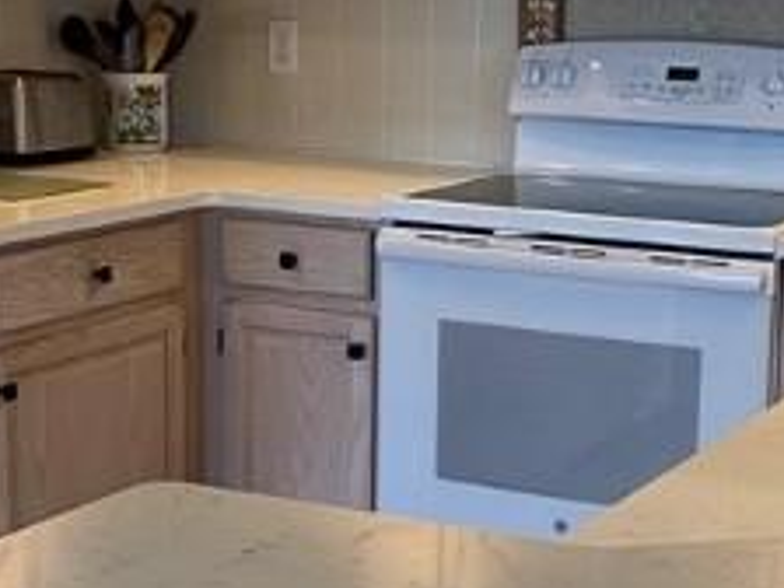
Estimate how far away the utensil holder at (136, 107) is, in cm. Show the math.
Edges: (136, 71), (136, 154)
Actual size ≈ 17.4 cm
Size in pixels = 154 - 71 = 83 px
Focal length ≈ 1930 px
Distance = focal length × actual size / size in pixels = 1930 × 17.4 / 83 = 404.6 cm
